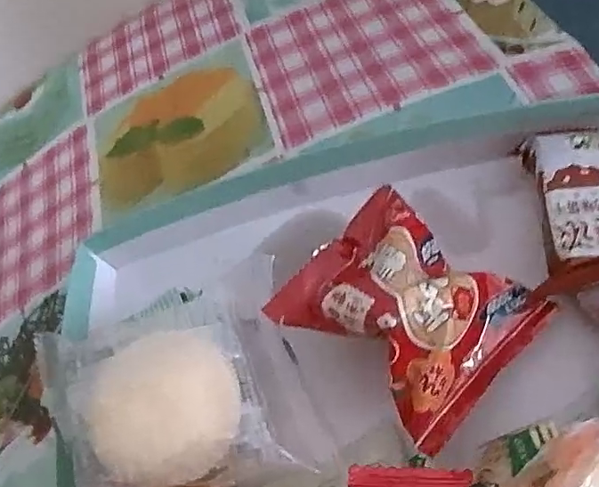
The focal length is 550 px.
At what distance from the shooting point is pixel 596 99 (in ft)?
0.67

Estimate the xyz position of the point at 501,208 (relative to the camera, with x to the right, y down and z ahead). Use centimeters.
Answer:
(8.4, -1.7, 22.1)

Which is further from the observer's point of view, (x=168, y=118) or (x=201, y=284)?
(x=168, y=118)

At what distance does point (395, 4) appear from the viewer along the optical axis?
31.9 cm

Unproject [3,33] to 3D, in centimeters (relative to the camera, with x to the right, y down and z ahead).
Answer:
(-25.6, -19.2, 39.6)

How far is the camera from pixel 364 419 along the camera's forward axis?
19.5 centimetres

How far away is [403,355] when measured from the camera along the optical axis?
16.8 centimetres

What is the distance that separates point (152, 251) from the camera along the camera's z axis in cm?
27.5

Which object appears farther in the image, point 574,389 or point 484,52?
point 484,52

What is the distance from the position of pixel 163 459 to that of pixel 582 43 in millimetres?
286

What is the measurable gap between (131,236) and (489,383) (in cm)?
18.3

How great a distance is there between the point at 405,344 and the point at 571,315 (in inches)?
2.74

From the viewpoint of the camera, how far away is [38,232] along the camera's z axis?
0.33m

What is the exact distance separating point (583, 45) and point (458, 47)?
69 millimetres

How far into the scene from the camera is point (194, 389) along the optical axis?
16.1 cm

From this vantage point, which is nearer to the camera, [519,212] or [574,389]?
[574,389]

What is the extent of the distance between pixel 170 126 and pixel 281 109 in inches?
2.91

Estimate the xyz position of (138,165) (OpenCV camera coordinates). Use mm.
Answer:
(-98, -51, 323)

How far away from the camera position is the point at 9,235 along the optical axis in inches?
13.63

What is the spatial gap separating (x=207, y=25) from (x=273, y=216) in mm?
185

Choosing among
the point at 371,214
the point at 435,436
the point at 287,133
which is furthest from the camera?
the point at 287,133

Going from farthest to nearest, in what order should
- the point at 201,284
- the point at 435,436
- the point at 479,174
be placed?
the point at 201,284 > the point at 479,174 > the point at 435,436

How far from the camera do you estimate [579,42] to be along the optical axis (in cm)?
26.3
